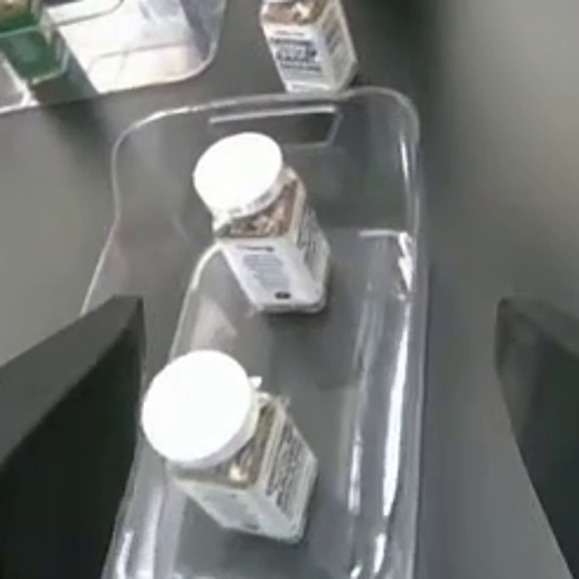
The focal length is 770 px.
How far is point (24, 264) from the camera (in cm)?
54.2
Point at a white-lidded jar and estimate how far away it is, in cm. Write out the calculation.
Position in the image: (229, 443)
Edge pixels: (190, 496), (283, 402)
Size in the image = sqrt((283 - 190)**2 + (496 - 402)**2) = 132 px
True size ~ 5.4 cm
Distance from the camera = focal length * true size / size in the image = 770 * 5.4 / 132 = 31.5 cm
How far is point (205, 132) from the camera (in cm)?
43.8
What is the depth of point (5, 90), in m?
0.655
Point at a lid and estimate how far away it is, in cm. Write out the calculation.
Position in the image: (203, 394)
Edge pixels: (158, 453), (243, 368)
Size in the image = sqrt((243 - 158)**2 + (453 - 368)**2) = 120 px
True size ~ 4.6 cm
Distance from the camera = focal length * true size / size in the image = 770 * 4.6 / 120 = 29.5 cm
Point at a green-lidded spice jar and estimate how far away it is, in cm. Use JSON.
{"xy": [20, 29], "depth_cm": 60.9}
